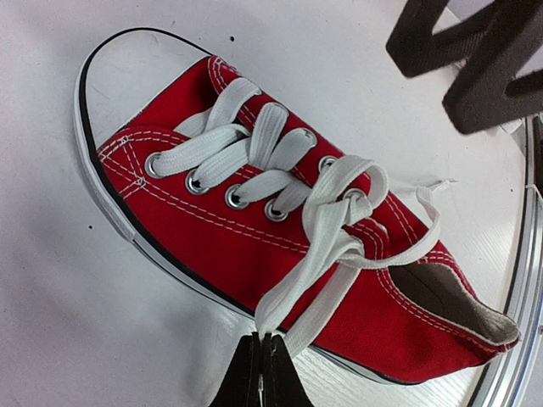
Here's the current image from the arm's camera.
I need to line up with the shoe at (282, 226). How far sideways, in inches? Format: JSON Positive means right.

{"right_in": 0.3}

How much up-down offset separates the shoe at (282, 226) from the TCP's approach line in the tool frame, in inches? Format: JSON Positive means up.

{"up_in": 1.1}

How far away along the pointing direction is the shoe at (282, 226) from the gripper fingertips, in inches? Format: JSON

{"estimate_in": 1.4}

